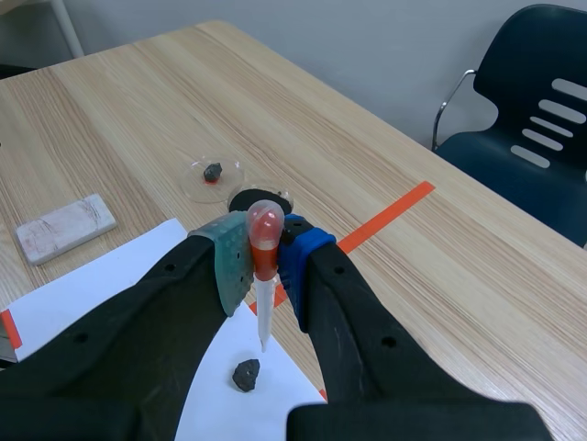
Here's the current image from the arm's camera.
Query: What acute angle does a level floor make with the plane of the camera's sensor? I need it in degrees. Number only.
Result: 38
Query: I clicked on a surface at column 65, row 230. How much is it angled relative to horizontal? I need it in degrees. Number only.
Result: 2
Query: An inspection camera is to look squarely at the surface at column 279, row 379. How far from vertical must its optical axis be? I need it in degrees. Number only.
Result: 0
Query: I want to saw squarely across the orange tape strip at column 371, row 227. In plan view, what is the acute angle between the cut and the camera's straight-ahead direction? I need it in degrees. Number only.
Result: 39
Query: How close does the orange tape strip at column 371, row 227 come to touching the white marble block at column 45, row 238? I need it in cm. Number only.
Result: 28.2
